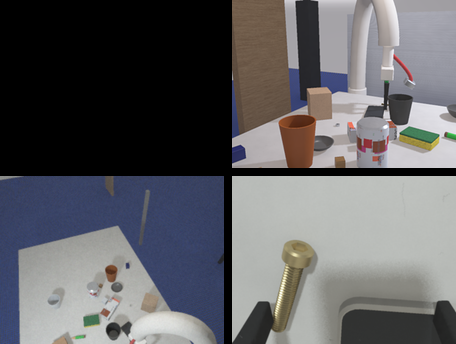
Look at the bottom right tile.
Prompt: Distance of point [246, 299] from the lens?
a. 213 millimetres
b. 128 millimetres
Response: b.

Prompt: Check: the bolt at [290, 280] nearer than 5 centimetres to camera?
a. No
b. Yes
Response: a.

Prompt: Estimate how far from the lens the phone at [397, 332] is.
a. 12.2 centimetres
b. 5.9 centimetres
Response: a.

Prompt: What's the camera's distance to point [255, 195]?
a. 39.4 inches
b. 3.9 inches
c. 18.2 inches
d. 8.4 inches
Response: b.

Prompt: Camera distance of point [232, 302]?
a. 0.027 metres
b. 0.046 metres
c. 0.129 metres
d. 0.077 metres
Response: c.

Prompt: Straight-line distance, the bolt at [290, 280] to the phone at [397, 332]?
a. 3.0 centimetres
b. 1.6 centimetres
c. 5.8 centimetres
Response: c.

